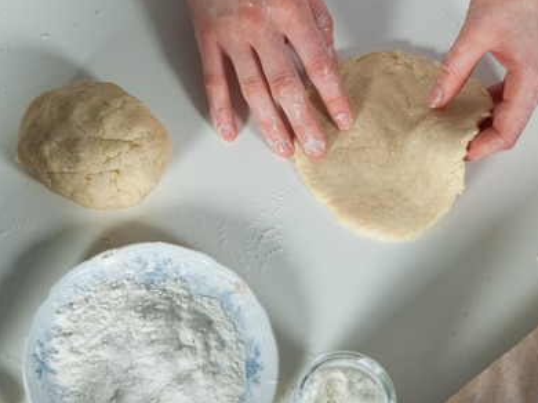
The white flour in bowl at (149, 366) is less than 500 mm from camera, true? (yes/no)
No

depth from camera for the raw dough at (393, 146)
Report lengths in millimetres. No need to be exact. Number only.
1187

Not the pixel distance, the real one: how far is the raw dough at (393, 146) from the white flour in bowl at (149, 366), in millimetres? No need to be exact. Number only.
287

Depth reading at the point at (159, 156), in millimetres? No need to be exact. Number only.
1146

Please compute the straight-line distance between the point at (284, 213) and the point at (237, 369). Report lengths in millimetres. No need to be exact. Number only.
157

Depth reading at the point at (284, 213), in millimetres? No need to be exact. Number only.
1172

